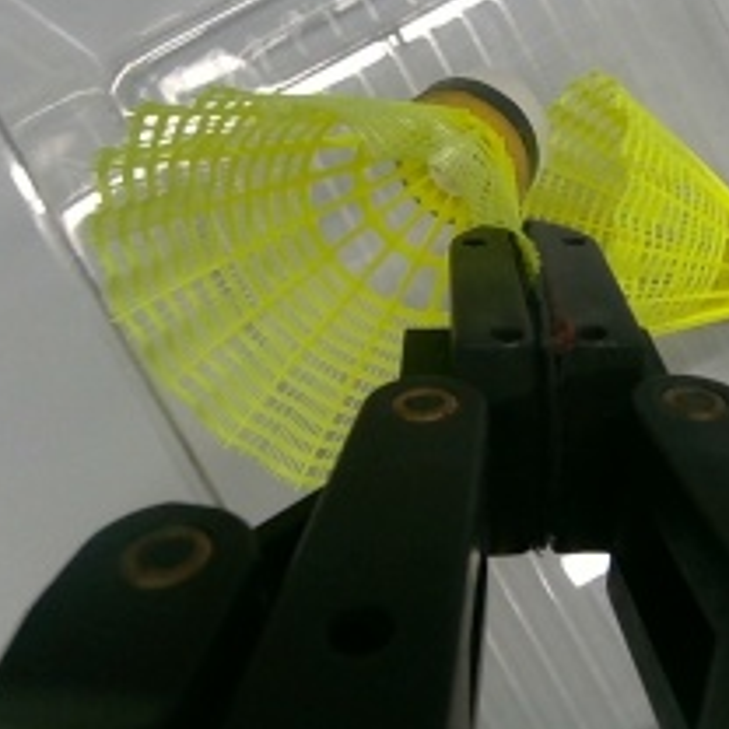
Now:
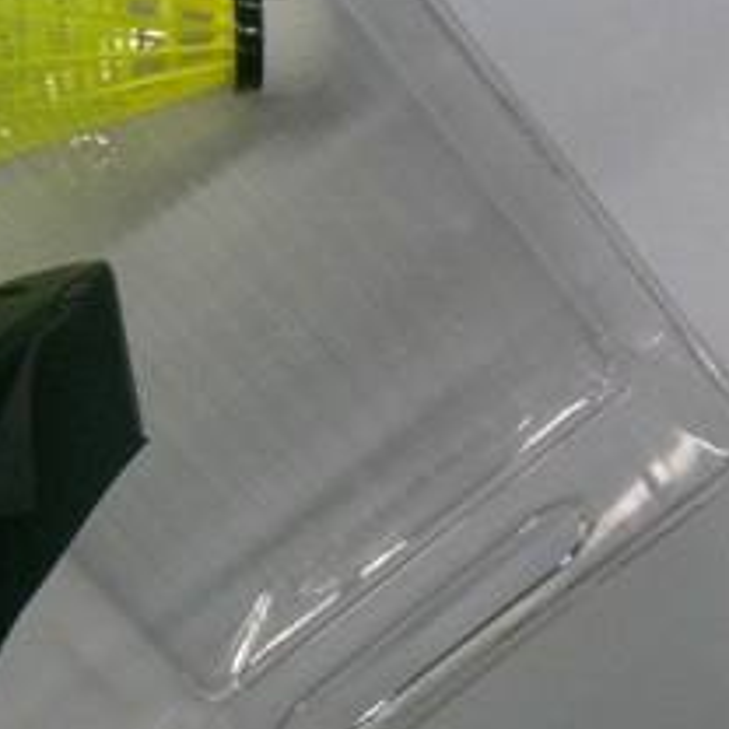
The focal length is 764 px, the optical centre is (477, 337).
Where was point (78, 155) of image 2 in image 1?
hidden
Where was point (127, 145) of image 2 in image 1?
hidden
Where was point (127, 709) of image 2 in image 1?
out of view
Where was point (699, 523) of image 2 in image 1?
out of view
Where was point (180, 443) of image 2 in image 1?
[586, 624]
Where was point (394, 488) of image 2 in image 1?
out of view
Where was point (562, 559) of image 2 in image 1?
out of view
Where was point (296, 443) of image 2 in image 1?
hidden
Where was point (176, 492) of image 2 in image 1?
[571, 671]
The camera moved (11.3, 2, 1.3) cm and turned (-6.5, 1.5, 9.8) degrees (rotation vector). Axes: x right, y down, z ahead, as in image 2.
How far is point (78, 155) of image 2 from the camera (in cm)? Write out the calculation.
In image 1: hidden, so can't triangulate
Depth by eye: about 18.9 cm
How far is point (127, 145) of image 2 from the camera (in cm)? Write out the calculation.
In image 1: hidden, so can't triangulate
Depth by eye: about 19.0 cm
